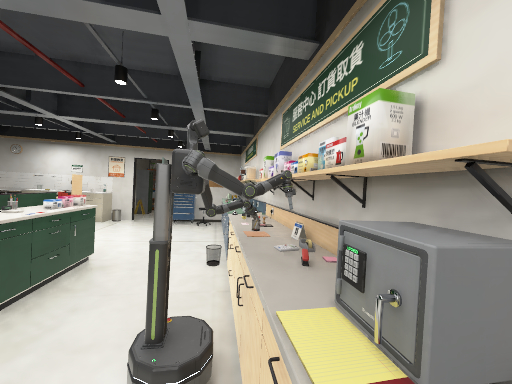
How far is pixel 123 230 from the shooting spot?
5643 millimetres

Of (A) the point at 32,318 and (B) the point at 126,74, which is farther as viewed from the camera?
(B) the point at 126,74

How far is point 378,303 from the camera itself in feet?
1.665

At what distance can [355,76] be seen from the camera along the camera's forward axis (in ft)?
4.305

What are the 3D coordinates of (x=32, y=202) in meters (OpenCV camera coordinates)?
(-3.015, 0.142, 2.906)

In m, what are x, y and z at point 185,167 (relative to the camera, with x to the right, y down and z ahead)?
(-0.400, -0.139, 1.222)

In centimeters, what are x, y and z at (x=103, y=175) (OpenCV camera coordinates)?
(-498.8, -54.0, 704.6)

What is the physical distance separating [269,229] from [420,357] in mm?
1693

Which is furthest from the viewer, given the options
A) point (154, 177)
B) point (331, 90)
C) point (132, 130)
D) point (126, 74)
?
point (154, 177)

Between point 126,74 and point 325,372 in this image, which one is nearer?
point 325,372

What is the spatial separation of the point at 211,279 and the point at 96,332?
1.358 metres

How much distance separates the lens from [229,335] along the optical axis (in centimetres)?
185.7

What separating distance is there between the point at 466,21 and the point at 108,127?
7186mm

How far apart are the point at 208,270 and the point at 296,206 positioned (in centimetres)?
185.6

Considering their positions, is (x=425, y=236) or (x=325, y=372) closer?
(x=325, y=372)

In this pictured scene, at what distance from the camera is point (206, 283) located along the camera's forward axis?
2825 millimetres

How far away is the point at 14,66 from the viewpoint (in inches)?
122.51

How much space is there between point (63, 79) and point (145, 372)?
4.061 metres

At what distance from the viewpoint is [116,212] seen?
6829 mm

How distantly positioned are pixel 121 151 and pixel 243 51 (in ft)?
20.025

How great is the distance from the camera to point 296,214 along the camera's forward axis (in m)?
2.050

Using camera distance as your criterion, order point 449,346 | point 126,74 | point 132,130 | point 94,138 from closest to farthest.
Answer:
1. point 449,346
2. point 126,74
3. point 132,130
4. point 94,138

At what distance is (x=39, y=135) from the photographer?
21.970ft
